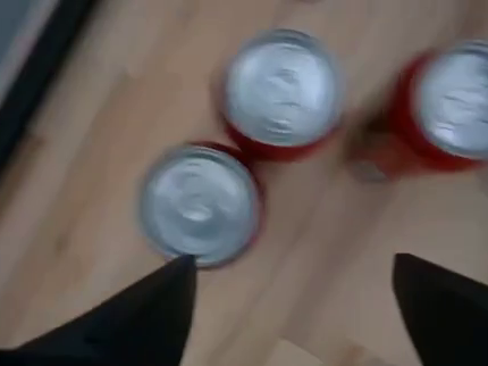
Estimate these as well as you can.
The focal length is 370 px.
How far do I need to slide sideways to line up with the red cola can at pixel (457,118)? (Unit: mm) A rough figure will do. right: 78
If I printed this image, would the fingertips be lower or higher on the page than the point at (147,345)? higher
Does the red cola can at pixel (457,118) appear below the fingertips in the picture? no
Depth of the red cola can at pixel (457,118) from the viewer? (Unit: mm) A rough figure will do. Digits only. 162
